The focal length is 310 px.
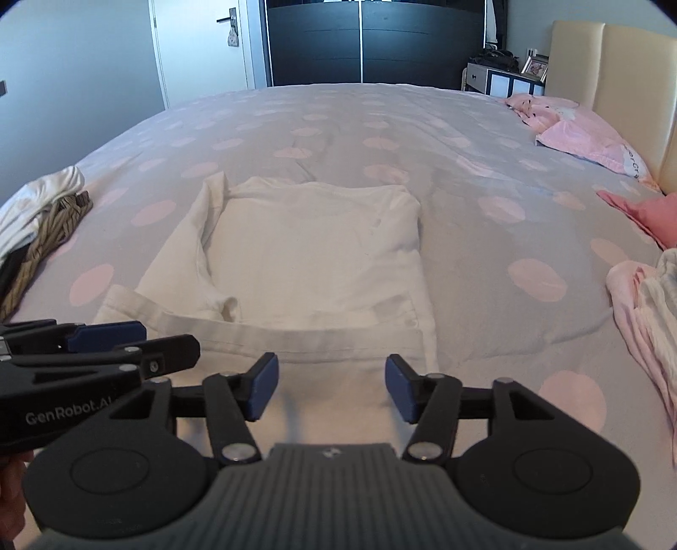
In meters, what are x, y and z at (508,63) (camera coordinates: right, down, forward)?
(0.949, -1.240, 1.239)

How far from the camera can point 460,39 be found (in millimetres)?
1457

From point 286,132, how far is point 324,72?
1.618 metres

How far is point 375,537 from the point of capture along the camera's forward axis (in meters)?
0.036

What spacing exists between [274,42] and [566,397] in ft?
7.726

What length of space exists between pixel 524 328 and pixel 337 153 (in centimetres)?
40.6

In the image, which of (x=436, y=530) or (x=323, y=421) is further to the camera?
(x=323, y=421)

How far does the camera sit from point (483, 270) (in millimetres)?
282

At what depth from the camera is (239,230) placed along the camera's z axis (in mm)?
338

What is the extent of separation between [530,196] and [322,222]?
319mm

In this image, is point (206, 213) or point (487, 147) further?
point (487, 147)

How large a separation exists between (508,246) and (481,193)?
0.123 meters

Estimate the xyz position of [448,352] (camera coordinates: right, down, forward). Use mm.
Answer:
(81, 49, 219)

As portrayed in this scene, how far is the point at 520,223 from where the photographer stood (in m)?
0.344

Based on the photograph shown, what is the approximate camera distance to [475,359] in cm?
21.3

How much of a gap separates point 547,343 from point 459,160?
0.377 m

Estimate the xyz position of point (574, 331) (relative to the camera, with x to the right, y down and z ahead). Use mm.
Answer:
(210, 40, 221)

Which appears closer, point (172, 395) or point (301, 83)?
point (172, 395)

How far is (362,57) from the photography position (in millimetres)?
1679

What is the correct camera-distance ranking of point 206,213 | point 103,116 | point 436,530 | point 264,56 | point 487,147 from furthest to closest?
point 264,56, point 103,116, point 487,147, point 206,213, point 436,530

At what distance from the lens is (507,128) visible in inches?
26.74

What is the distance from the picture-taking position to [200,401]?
80 mm

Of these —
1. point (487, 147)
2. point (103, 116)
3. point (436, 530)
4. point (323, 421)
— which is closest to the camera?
point (436, 530)
